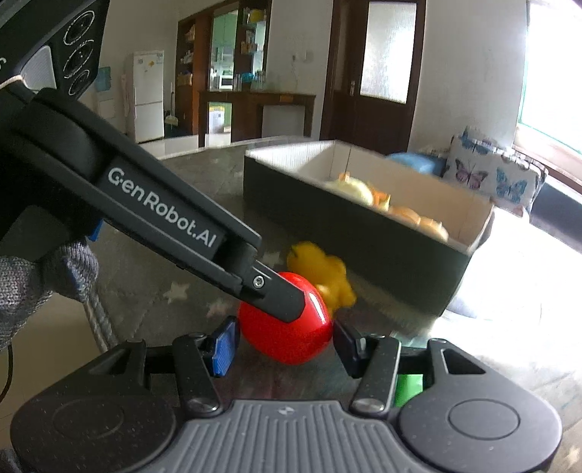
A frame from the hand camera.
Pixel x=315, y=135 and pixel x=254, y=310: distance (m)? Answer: Roughly 2.617 metres in a straight line.
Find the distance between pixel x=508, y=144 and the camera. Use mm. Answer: I'd say 1397 millimetres.
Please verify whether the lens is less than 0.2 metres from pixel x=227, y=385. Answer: yes
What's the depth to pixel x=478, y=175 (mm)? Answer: It's 1320 millimetres away.
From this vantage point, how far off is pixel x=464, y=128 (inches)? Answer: The depth is 62.5 inches.
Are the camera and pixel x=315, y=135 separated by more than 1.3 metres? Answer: yes
